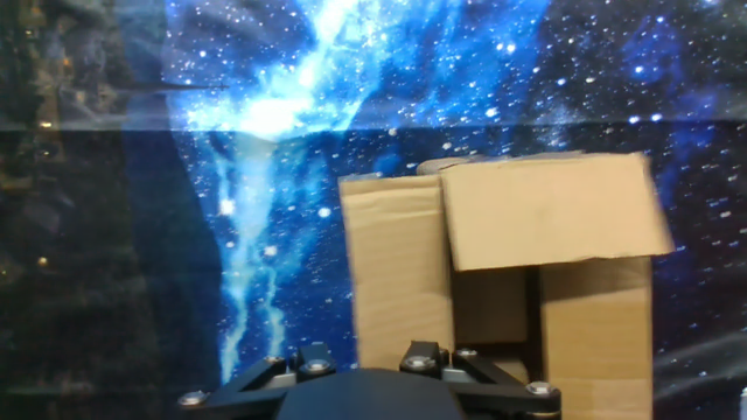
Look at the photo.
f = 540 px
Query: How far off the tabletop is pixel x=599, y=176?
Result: 14.4cm
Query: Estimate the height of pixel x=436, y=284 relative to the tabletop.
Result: 14.3cm
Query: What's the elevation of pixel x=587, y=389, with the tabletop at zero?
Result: 13.3cm
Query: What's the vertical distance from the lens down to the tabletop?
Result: 42.2cm
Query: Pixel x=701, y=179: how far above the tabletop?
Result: 0.0cm
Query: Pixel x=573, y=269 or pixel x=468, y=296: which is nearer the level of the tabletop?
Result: pixel x=468, y=296
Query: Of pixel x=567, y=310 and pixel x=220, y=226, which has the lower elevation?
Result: pixel x=220, y=226
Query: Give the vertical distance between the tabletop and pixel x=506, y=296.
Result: 6.6cm
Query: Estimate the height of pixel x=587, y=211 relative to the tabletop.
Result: 15.2cm
